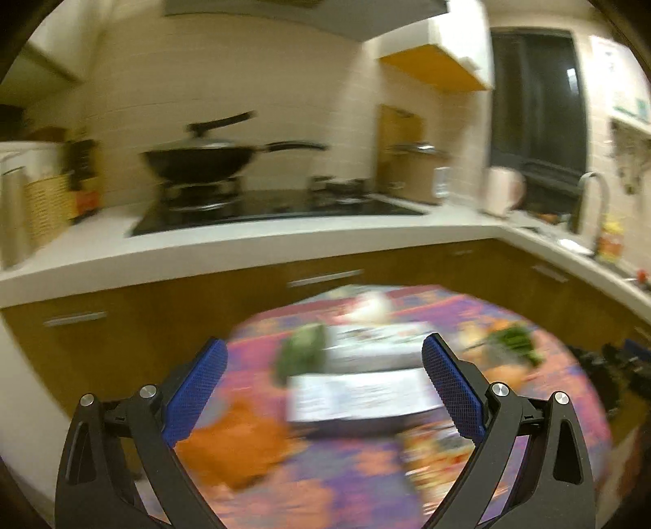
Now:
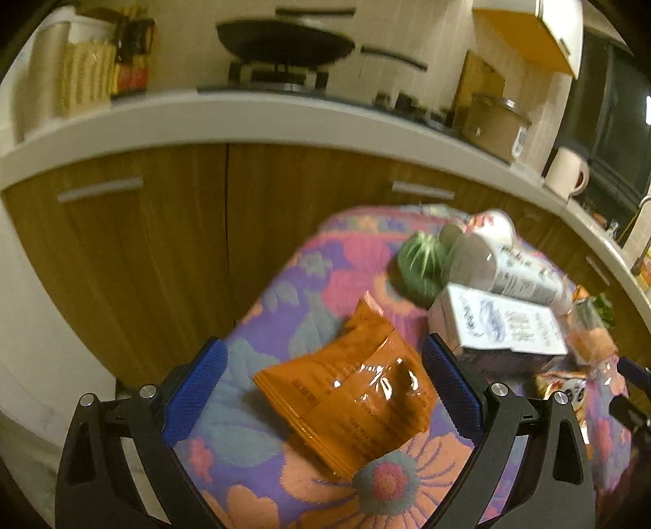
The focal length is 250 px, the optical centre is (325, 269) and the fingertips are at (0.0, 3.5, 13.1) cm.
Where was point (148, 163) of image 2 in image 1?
[105, 298]
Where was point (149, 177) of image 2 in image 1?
[109, 308]
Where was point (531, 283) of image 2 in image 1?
[387, 354]
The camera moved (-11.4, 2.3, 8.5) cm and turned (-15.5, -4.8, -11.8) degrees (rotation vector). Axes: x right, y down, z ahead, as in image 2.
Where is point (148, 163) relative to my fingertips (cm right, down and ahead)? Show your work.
In image 1: (105, 298)
Lens distortion: too large to triangulate
Depth ~ 21.3 cm
Right of the camera ~ -20.1 cm
Down from the camera ~ -12.0 cm
From the fingertips = (right, down, depth) - fingertips = (-20.1, -12.0, 21.3) - (0.0, 3.5, 13.1) = (-20.1, -15.5, 8.2) cm
Is that point where the fingertips would close? no
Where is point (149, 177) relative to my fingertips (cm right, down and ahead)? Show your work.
In image 1: (109, 308)
Lens distortion: too large to triangulate
Depth ~ 22.4 cm
Right of the camera ~ -20.6 cm
Down from the camera ~ -10.7 cm
From the fingertips = (right, down, depth) - fingertips = (-20.6, -10.7, 22.4) - (0.0, 3.5, 13.1) = (-20.6, -14.2, 9.3) cm
Is that point where the fingertips would close? no
